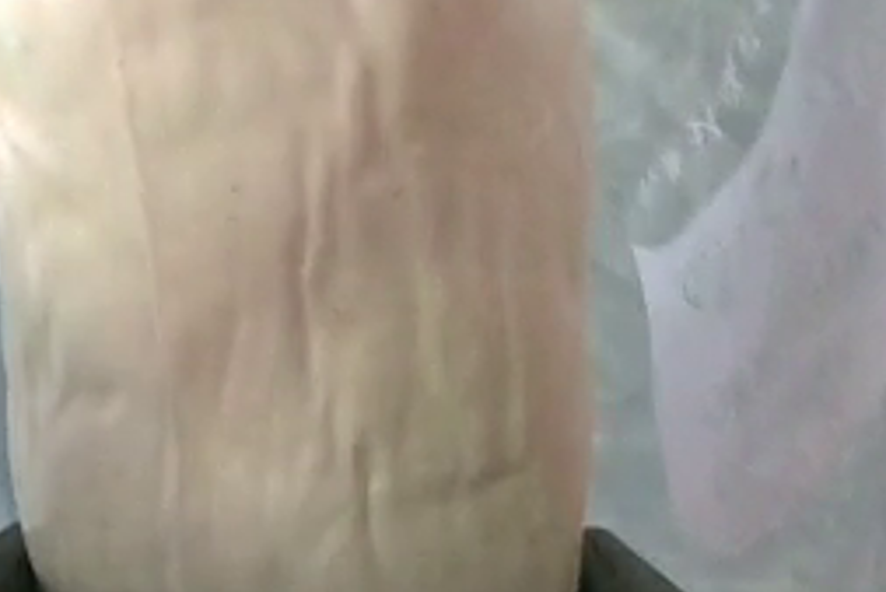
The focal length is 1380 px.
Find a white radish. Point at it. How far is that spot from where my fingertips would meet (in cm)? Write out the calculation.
Where the fingertips would meet: at (307, 553), depth ≈ 14.9 cm
White radish: at (271, 36), depth ≈ 9.6 cm
Forward = object depth − fingertip depth = 9.6 − 14.9 = -5.3 cm
Right of the fingertips ≈ -0.1 cm
Down from the fingertips ≈ -4.2 cm
Straight-line distance = √(forward² + right² + down²) = √((-5.3)² + (-0.1)² + (-4.2)²) = 6.8 cm
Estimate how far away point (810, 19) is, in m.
0.230
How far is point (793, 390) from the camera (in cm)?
25.4
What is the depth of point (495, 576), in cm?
11.2
